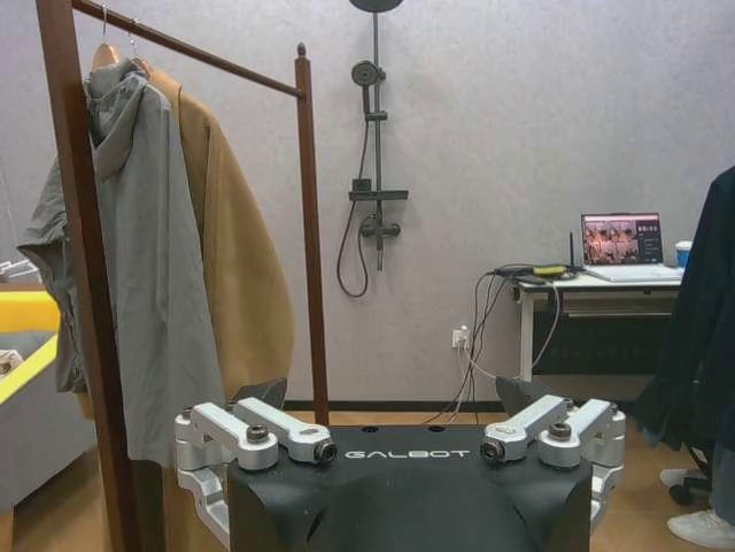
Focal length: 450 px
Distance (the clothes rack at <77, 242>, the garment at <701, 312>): 153.4 cm
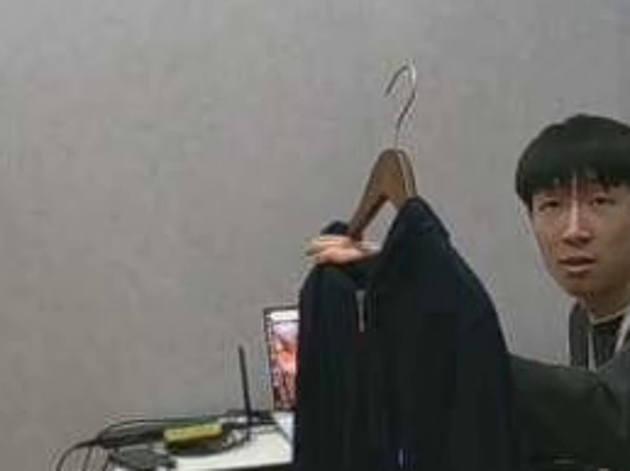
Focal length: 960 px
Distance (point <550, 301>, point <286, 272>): 63.8 cm
